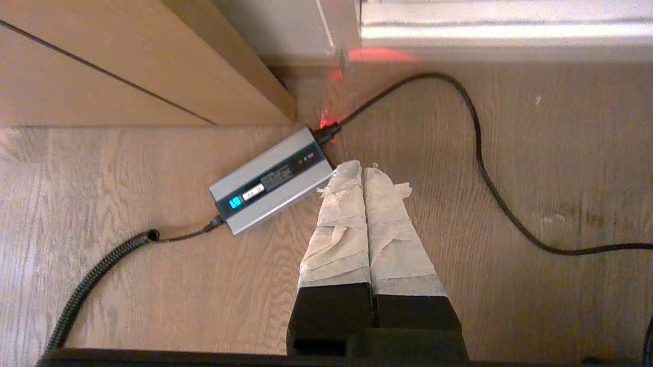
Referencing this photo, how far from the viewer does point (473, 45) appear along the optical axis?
1.850 feet

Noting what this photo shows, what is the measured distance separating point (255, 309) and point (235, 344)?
0.269 feet

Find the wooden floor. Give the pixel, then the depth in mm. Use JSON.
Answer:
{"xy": [153, 285], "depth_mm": 679}

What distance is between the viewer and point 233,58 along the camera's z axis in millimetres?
368

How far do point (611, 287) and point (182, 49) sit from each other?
0.731 metres

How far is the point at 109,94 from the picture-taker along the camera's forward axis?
475 millimetres

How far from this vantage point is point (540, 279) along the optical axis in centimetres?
56.8

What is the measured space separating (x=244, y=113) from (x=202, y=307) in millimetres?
395

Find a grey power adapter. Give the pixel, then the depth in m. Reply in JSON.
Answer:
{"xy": [270, 189], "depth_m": 0.598}

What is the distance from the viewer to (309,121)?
647 millimetres

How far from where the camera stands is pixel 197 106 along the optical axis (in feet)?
1.725

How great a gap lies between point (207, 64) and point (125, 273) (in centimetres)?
54.0

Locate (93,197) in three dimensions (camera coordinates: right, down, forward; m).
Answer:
(-0.508, 0.023, 0.710)

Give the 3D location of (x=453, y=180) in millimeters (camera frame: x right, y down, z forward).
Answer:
(228, -12, 599)

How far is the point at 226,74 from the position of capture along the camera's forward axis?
0.388m

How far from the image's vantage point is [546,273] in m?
0.568
